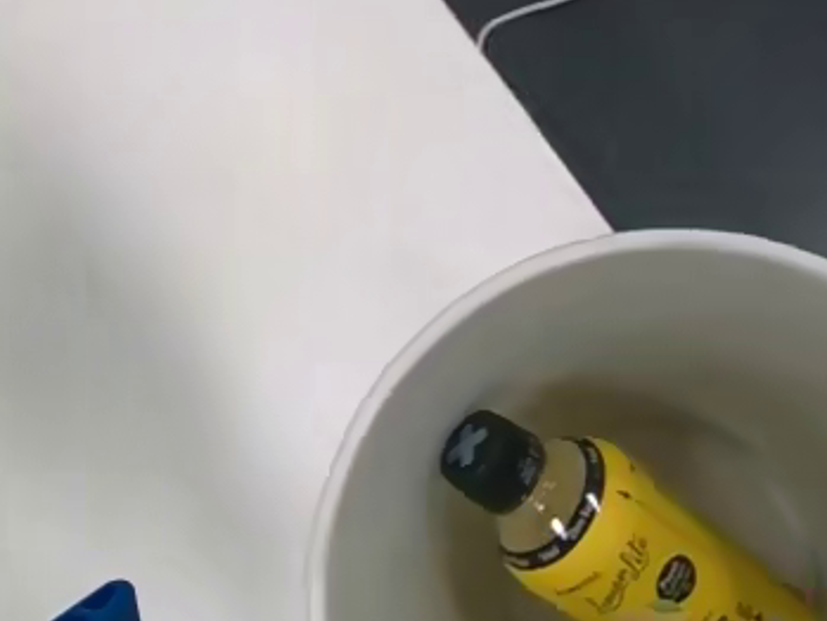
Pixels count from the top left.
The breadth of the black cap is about 34 millimetres.
